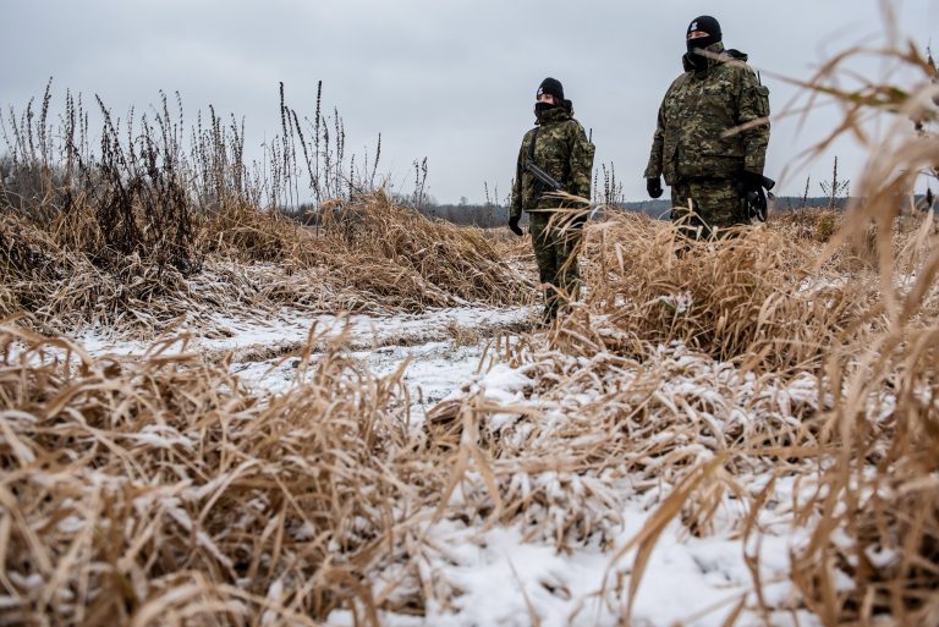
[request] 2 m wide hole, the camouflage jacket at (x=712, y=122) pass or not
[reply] yep
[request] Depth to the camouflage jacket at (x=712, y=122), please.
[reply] approximately 4.93 m
